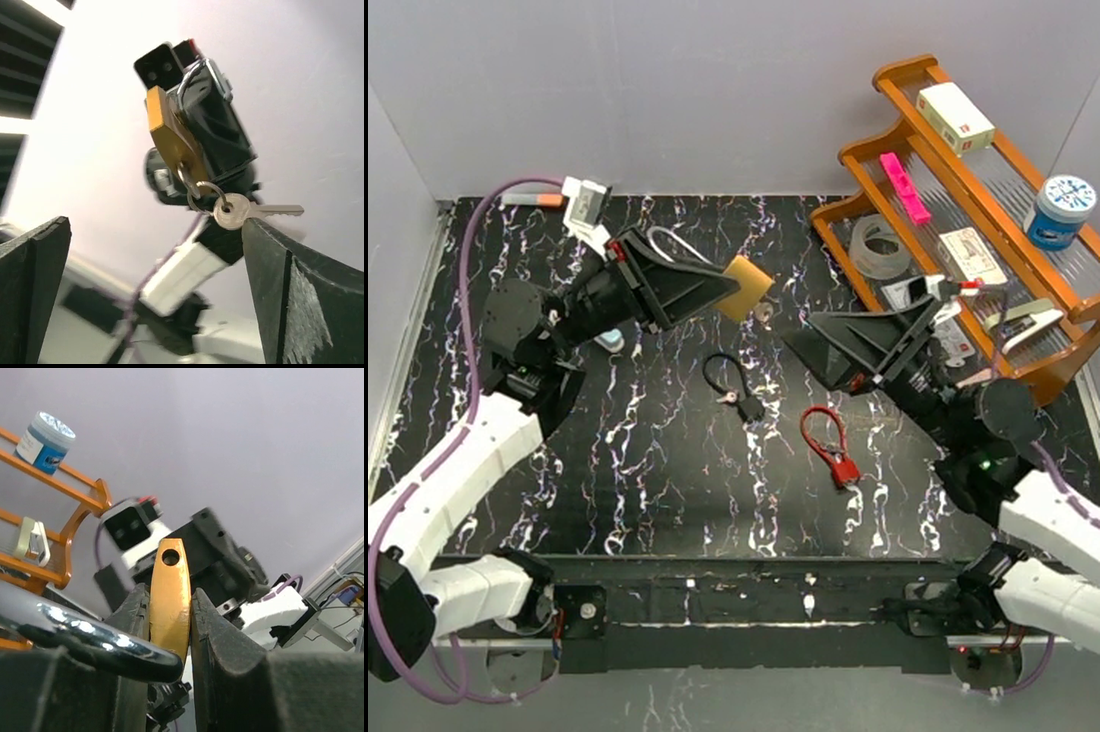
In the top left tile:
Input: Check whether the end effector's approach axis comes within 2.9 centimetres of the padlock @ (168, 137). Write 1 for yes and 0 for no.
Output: 1
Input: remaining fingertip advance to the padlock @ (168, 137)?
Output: 5 centimetres
